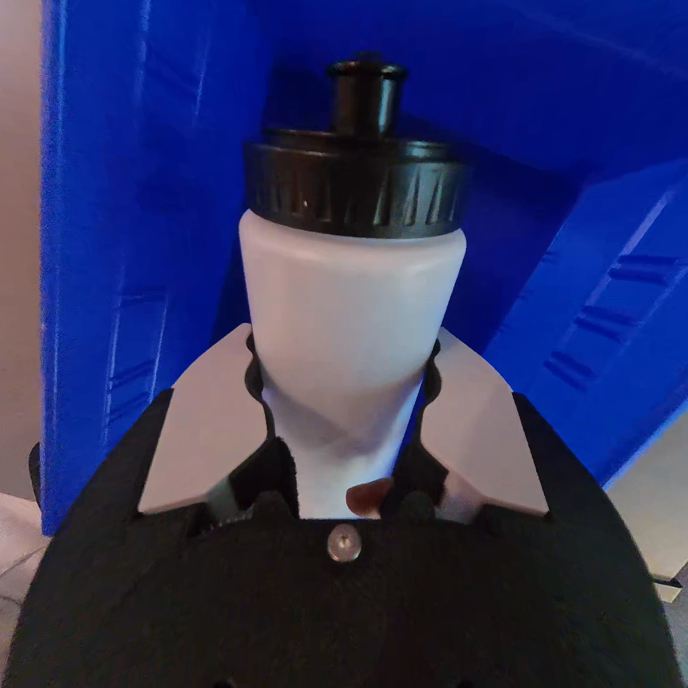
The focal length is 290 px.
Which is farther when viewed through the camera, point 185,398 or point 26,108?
point 26,108

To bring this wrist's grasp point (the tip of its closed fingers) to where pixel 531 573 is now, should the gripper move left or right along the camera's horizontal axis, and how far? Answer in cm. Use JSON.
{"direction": "right", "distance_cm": 3.3}

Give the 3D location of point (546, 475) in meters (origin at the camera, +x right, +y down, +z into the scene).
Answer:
(0.046, 0.030, 0.066)

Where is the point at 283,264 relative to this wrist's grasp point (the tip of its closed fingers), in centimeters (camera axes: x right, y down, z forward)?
(-1.3, -1.1, -7.3)

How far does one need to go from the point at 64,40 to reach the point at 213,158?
6.7 centimetres

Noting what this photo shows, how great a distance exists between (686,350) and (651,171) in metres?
0.08

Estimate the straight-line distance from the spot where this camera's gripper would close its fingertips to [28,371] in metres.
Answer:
0.29

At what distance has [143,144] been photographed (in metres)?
0.11

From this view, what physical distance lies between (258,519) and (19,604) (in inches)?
17.26

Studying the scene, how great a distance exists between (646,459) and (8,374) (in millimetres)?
516

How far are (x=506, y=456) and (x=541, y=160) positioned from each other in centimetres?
15.7

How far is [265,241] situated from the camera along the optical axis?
72 millimetres

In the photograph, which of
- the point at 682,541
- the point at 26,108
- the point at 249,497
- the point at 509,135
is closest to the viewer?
the point at 249,497

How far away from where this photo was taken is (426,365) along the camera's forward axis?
108mm

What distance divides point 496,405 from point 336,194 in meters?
0.07

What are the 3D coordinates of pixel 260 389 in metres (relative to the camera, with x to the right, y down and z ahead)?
(-0.031, 0.017, 0.109)

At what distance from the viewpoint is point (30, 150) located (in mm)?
191

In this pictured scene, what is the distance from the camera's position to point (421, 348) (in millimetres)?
93

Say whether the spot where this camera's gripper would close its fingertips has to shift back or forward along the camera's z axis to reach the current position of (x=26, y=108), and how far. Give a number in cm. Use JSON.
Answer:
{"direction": "forward", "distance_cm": 3.8}

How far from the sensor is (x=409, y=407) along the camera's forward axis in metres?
0.12

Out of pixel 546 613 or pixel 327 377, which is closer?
pixel 546 613

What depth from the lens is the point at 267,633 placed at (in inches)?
1.59

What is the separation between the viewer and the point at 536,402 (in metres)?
0.14

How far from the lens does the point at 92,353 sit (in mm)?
130

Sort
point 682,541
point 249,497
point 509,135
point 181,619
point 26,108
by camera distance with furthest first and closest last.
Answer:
point 682,541 → point 26,108 → point 509,135 → point 249,497 → point 181,619

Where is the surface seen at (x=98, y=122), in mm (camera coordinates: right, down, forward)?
(-81, -73, 95)
